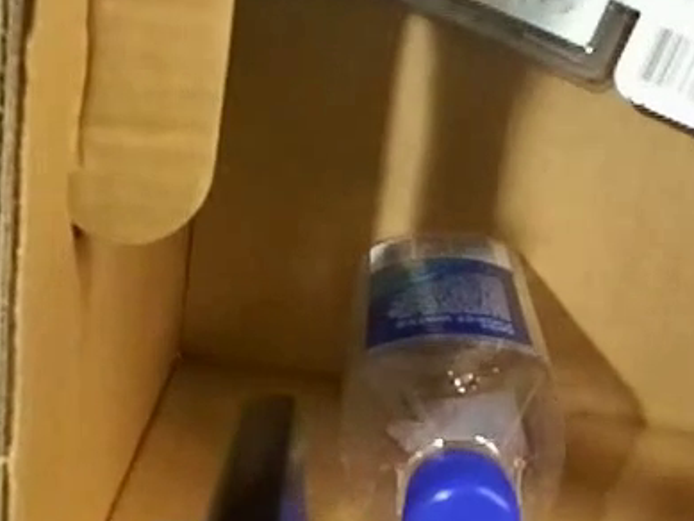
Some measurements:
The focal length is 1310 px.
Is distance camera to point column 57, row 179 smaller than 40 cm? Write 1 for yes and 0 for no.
1
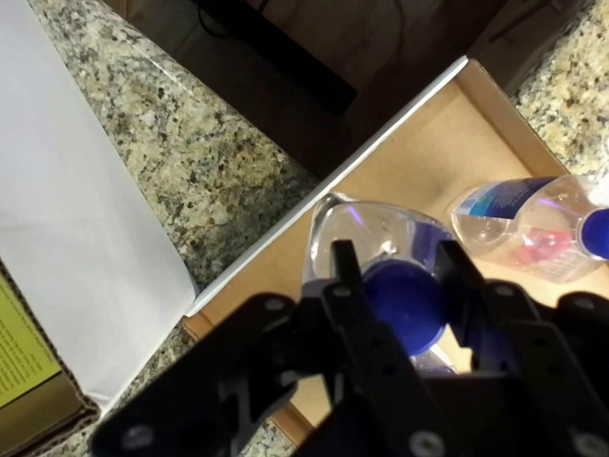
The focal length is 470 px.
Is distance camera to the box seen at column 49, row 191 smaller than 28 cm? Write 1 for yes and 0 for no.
1
